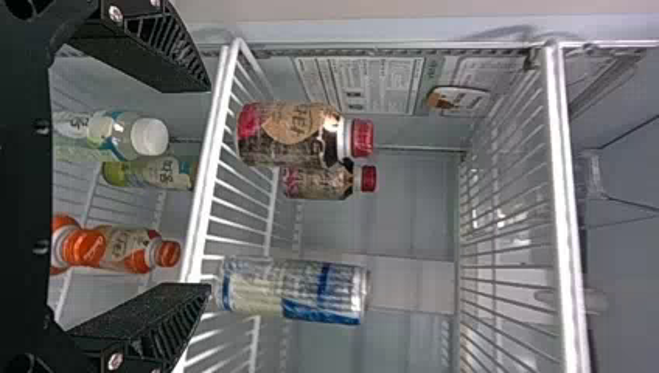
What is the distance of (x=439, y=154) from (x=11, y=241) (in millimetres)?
595

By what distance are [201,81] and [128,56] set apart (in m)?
0.042

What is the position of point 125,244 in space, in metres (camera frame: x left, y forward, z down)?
(0.290, 0.464, 0.083)

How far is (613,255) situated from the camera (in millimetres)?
470

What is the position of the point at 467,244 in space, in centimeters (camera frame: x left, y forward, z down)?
(-20.3, 51.8, 9.2)

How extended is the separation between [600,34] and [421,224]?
0.375m

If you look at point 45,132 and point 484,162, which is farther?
point 484,162

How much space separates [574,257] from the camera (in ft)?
0.761

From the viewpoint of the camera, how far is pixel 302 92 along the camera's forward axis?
438mm

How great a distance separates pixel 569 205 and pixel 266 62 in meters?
0.319

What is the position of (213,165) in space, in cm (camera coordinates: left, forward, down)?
(10.3, 28.7, -1.7)

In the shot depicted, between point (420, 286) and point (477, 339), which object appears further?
point (420, 286)

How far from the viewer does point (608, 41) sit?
295mm

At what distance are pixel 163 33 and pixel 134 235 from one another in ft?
1.383

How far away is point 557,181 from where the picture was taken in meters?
0.247

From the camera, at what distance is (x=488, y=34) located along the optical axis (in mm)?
304

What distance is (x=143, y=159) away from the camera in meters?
0.496

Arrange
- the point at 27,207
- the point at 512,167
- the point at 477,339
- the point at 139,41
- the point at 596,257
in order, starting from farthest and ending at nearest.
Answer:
the point at 596,257 → the point at 477,339 → the point at 512,167 → the point at 139,41 → the point at 27,207

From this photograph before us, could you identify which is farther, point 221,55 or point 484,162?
point 484,162

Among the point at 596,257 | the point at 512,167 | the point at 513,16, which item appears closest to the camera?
the point at 513,16

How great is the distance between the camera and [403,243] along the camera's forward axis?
0.594 m

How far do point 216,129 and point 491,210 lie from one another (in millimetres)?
321

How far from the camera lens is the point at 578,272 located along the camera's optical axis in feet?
0.756
